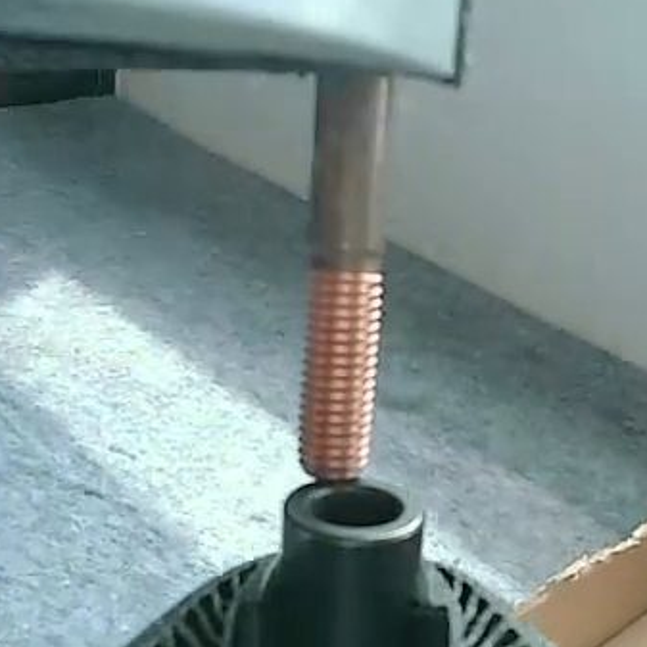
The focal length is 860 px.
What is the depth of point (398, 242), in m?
0.582
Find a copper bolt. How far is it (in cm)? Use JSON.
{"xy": [352, 100], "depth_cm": 11.3}
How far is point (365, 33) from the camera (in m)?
0.105
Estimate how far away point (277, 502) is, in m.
0.324
